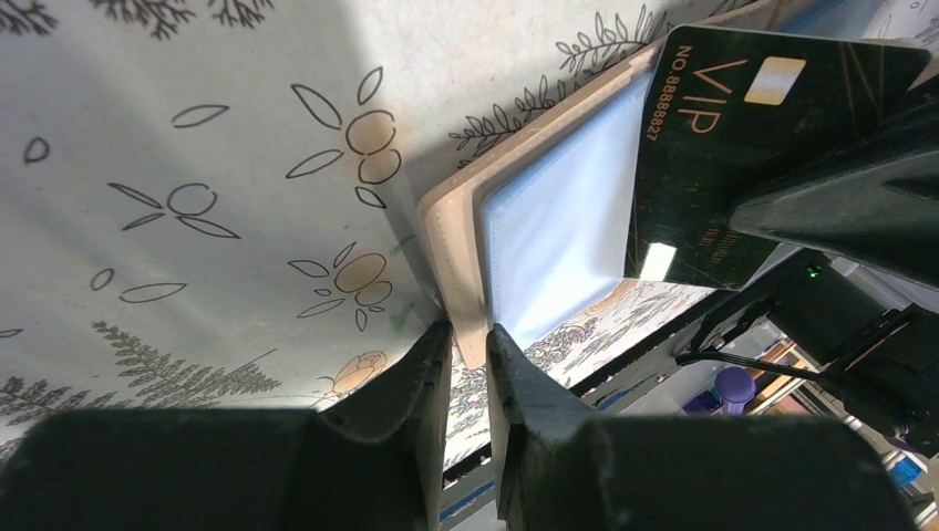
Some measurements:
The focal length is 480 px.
Compared with the jaws, is the black VIP card on the left or the right?

right

Estimate depth: the black VIP card. (in cm) Roughly is fine. Leave out the unit.

11

